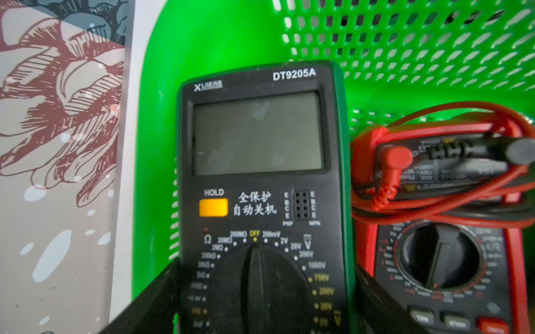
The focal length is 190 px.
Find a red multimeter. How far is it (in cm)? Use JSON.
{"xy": [434, 260], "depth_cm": 10.3}
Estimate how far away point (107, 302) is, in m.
0.337
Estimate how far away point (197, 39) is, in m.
0.102
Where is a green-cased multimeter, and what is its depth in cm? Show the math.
Pixel: (257, 161)
Opposite edges: (179, 200), (349, 197)
Size in the image = sqrt((349 - 179)^2 + (200 - 197)^2) = 170 px
Real size ≈ 7.5 cm
Depth = focal length * real size / size in the image = 190 * 7.5 / 170 = 8.4 cm
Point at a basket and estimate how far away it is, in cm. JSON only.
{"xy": [220, 43], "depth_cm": 11.1}
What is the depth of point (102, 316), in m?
0.341
